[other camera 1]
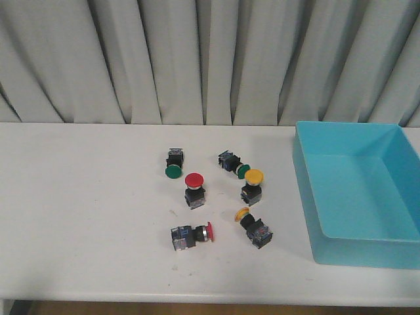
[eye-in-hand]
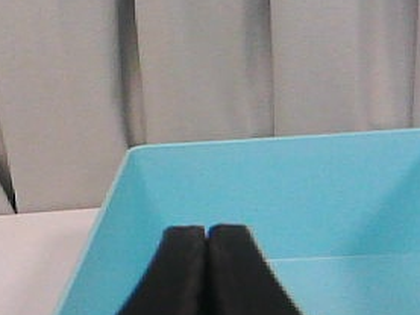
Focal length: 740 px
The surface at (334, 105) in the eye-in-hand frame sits twenty-six inches from the camera.
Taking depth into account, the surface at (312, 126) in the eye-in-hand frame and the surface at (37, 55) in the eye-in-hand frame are ten inches apart.
